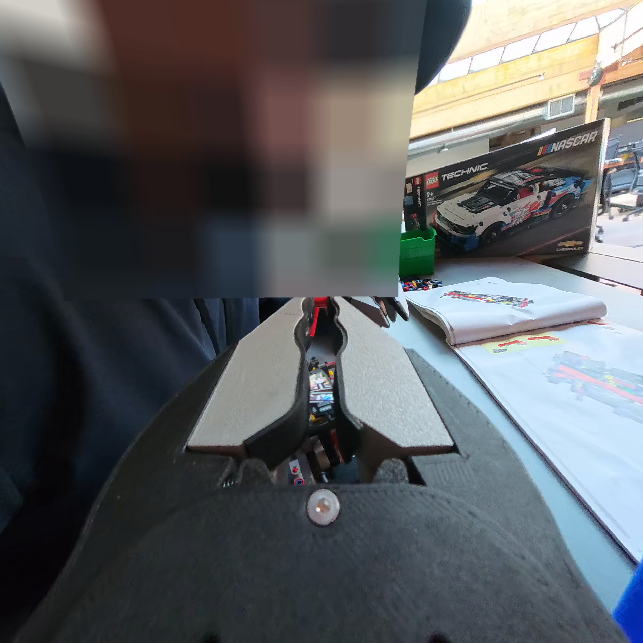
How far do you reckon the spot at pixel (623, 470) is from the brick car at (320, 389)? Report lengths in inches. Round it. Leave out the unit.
8
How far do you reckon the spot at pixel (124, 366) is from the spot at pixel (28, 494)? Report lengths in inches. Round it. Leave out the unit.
3
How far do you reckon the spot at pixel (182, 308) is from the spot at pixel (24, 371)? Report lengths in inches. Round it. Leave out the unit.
5
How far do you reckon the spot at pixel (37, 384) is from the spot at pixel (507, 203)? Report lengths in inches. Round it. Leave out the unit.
35
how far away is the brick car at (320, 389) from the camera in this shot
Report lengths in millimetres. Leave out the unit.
218
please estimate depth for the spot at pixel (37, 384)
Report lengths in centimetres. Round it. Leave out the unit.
16
